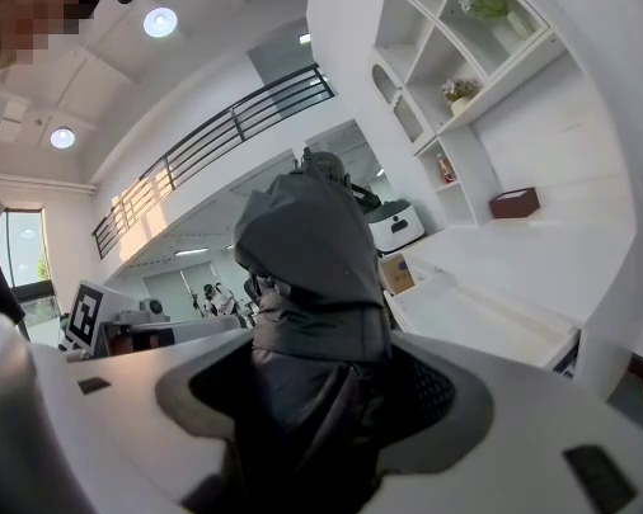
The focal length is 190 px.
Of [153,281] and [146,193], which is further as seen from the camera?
[153,281]

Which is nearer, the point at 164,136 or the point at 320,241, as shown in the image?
the point at 320,241

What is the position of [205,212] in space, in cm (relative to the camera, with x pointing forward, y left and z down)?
(348.1, 236.4, -86.7)

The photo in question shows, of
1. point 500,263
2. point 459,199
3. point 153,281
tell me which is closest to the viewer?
point 500,263

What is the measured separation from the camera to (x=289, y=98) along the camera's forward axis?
8.094 ft

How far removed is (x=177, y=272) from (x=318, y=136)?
198.73 inches

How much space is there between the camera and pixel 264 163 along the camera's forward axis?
2492mm

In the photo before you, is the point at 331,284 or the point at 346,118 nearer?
the point at 331,284

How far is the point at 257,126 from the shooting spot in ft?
8.45

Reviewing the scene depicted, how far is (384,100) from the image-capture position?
97.0 cm

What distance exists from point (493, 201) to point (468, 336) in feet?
2.33

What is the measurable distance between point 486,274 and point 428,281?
288 mm

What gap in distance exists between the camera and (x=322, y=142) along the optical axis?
2.92 m

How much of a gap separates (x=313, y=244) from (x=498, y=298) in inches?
26.14

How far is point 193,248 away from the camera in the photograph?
4.29 metres

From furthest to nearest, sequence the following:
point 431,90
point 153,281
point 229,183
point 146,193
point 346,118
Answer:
point 153,281 > point 146,193 > point 229,183 > point 346,118 > point 431,90

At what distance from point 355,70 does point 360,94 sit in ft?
0.95

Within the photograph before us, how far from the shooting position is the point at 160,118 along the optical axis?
259.4 centimetres

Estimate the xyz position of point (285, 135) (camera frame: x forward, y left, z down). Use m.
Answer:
(2.368, 0.518, -1.712)

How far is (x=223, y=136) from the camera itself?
2627 millimetres

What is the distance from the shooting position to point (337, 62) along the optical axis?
64.12 inches

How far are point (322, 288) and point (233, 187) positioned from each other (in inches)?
138.76

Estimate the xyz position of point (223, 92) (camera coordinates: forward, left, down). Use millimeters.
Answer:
(2525, 1816, -2954)
